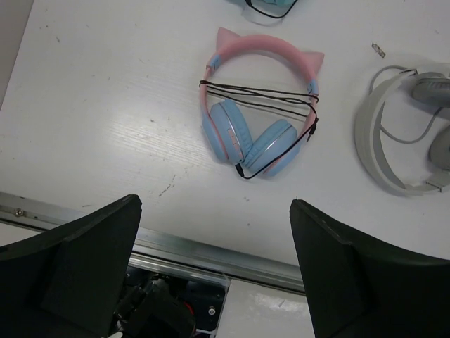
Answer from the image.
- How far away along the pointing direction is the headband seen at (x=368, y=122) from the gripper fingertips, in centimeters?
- 23.8 cm.
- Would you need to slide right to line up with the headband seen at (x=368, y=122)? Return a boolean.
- true
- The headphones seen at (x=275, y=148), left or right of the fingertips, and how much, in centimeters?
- About 7.2 cm to the right, I think.
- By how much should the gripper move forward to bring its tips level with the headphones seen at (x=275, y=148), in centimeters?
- 17.5 cm forward.
